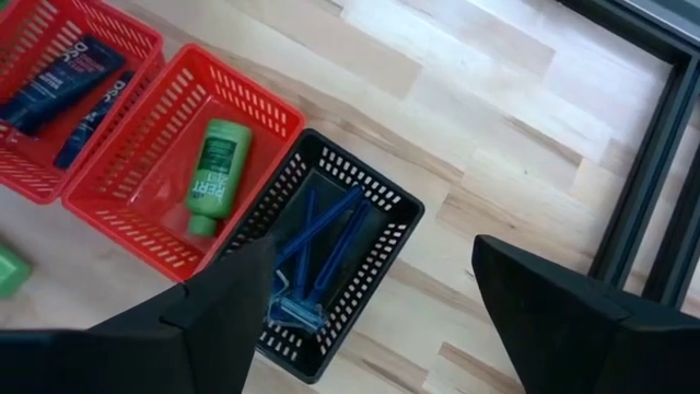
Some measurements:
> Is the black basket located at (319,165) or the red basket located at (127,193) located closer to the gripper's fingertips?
The black basket.
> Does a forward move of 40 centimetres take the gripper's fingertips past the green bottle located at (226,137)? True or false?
True.
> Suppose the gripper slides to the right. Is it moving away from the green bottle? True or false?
True.
